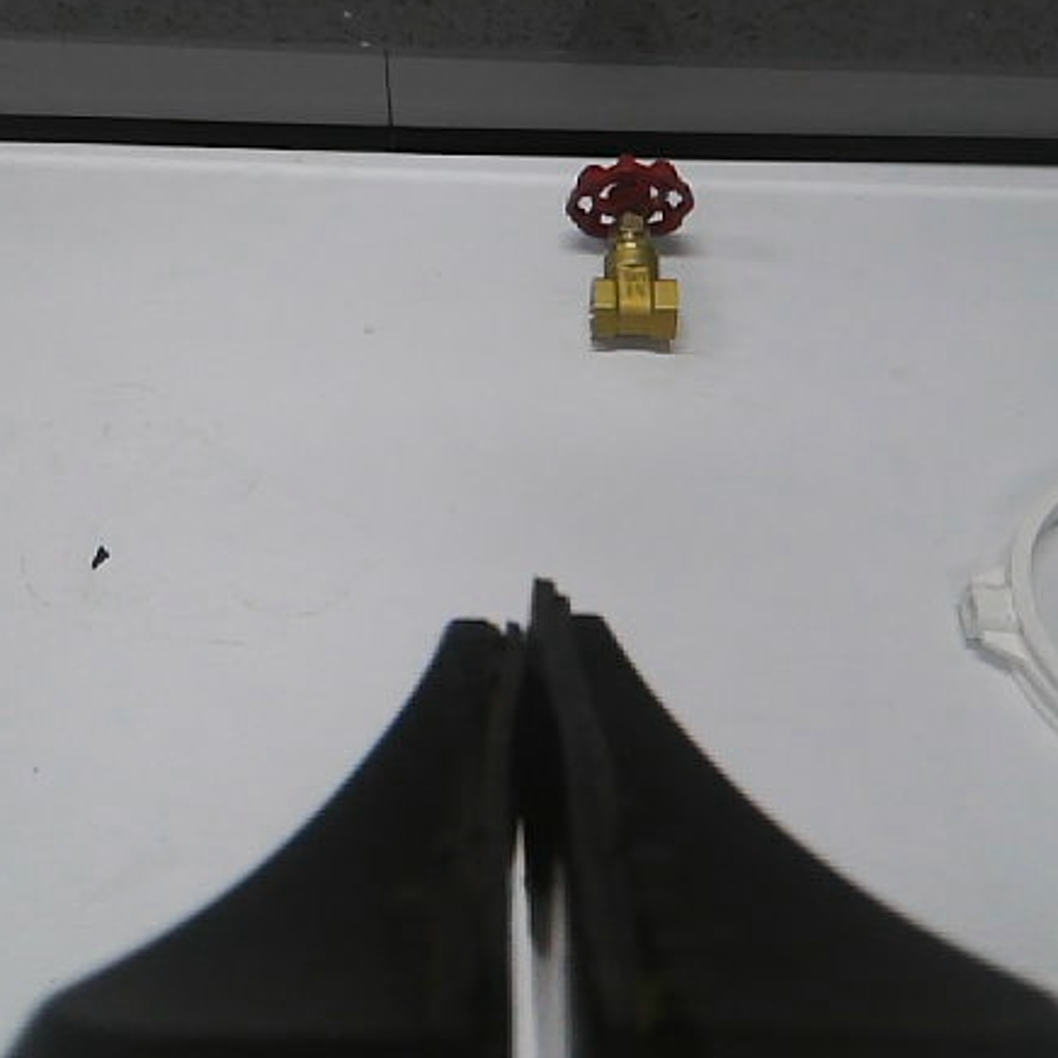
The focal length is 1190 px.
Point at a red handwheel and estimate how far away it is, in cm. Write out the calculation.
Pixel: (651, 190)
Edges: (568, 198), (689, 193)
Size in pixels = √((689 − 568)² + (198 − 193)²) = 121 px
True size ≈ 5.0 cm
Distance = focal length × true size / size in pixels = 1190 × 5.0 / 121 = 49.2 cm
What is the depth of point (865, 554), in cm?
41.3
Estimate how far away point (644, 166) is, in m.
0.48
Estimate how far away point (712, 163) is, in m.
0.55
